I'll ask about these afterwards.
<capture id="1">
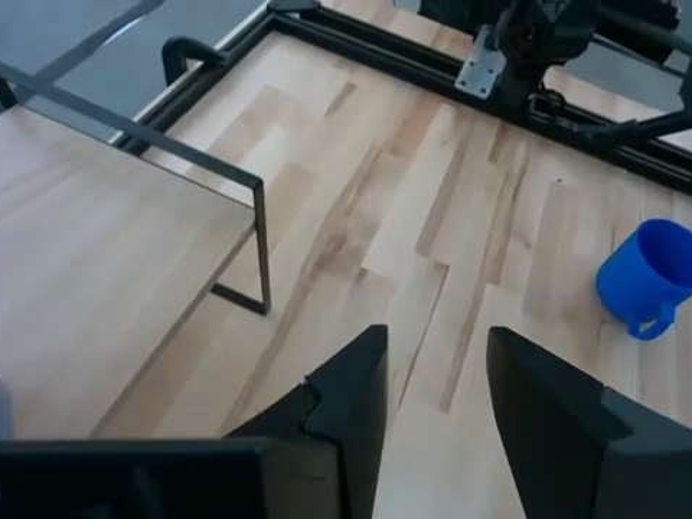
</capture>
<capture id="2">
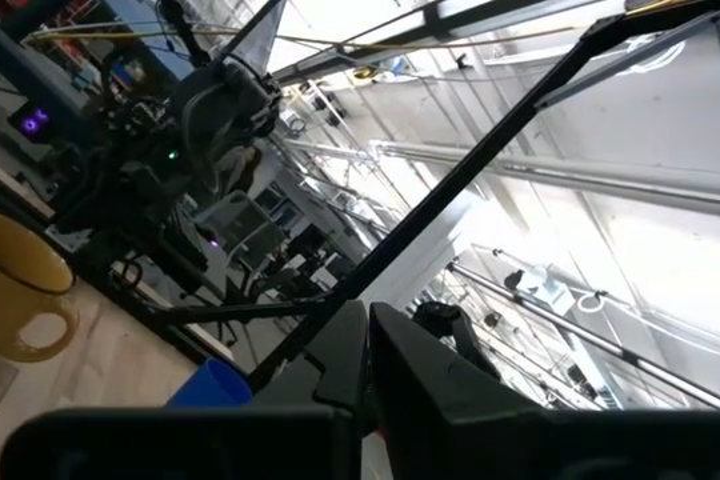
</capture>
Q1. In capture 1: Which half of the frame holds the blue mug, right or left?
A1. right

